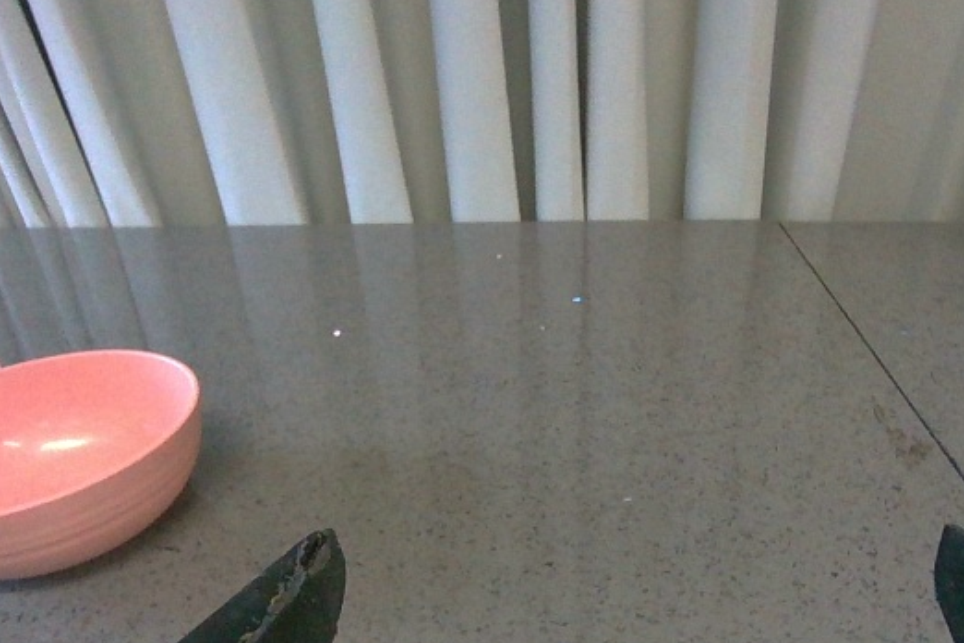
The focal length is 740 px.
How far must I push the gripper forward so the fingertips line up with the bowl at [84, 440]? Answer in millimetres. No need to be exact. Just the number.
236
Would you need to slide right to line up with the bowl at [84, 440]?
no
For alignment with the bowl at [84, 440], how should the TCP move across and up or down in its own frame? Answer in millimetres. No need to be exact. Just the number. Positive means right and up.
[-256, -147]
